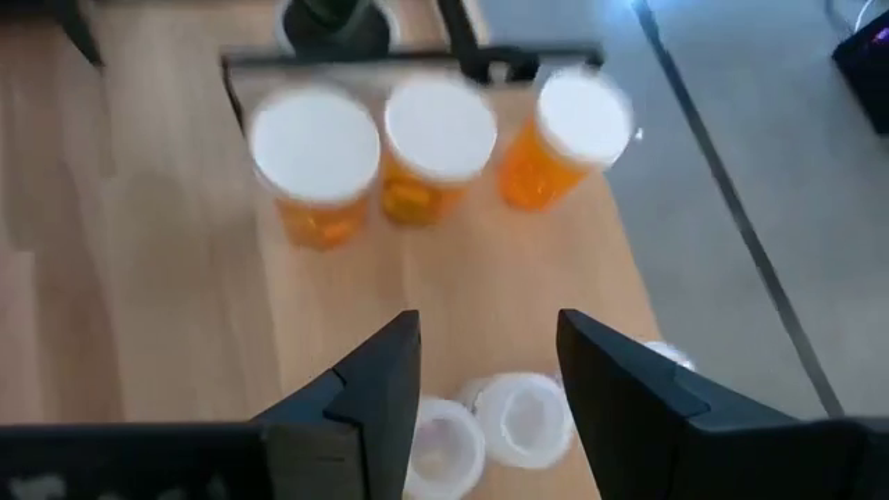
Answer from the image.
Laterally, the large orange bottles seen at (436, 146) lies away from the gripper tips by 1.7 centimetres to the left.
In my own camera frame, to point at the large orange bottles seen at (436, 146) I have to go up.
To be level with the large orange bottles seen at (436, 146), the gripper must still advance 7.8 centimetres.
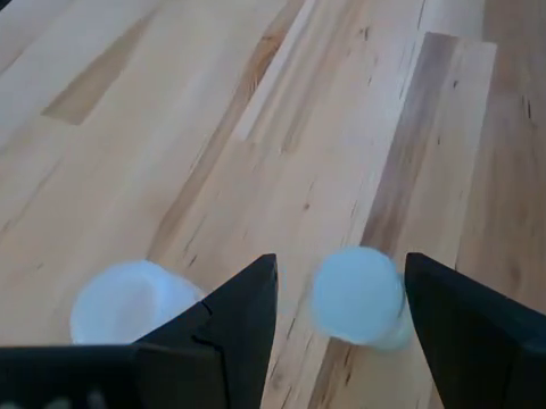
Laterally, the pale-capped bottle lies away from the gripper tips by 0.4 centimetres to the right.
